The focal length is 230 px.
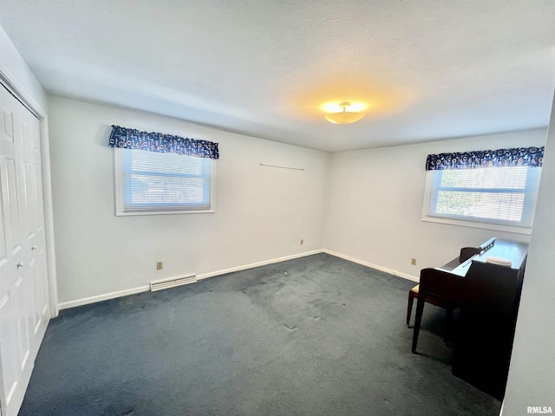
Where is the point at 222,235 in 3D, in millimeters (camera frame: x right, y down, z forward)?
(-897, 445, 3668)

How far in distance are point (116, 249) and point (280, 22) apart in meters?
2.97

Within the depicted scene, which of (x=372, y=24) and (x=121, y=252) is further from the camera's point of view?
(x=121, y=252)

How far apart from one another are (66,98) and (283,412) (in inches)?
138

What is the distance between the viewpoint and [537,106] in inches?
79.4

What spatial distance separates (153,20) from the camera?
117cm

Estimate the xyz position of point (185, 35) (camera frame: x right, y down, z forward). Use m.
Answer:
(-0.52, -0.98, 1.28)

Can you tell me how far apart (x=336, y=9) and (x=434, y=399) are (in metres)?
2.50

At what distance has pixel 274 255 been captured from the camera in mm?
4391

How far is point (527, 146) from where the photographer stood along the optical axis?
2.77 metres

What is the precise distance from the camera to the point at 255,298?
2.95m

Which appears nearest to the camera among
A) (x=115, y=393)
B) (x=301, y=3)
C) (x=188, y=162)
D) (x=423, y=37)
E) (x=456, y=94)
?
(x=301, y=3)

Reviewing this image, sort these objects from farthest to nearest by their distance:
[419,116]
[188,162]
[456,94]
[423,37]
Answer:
[188,162], [419,116], [456,94], [423,37]

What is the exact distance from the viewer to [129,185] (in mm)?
2814

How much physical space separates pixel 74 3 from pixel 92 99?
1641mm

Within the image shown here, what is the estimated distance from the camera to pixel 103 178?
265cm

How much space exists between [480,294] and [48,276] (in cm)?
401

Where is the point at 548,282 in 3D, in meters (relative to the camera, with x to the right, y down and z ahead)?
(1.37, 0.38, 1.14)

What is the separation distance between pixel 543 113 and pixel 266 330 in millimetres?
3440

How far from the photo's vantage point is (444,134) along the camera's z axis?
3.12 m

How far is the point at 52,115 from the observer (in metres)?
2.34

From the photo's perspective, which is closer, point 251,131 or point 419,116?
point 419,116
